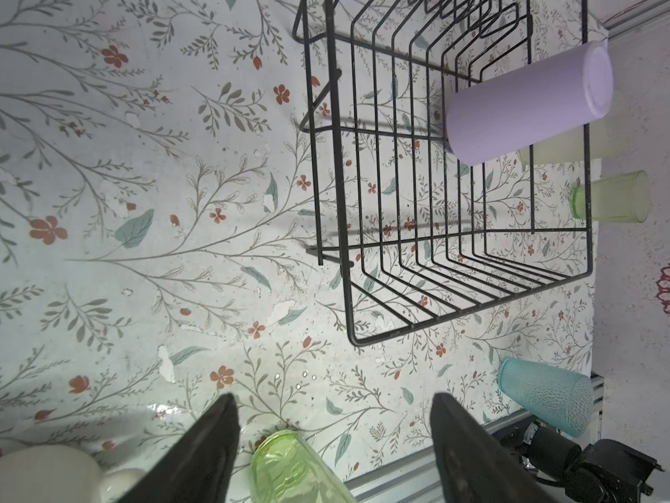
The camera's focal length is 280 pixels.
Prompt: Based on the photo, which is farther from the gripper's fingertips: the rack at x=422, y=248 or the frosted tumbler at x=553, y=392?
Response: frosted tumbler

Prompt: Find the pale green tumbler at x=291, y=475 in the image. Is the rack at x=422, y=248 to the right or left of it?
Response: right

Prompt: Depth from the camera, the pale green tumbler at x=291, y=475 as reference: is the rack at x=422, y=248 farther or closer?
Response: farther

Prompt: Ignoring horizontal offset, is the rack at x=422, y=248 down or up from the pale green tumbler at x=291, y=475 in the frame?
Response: up

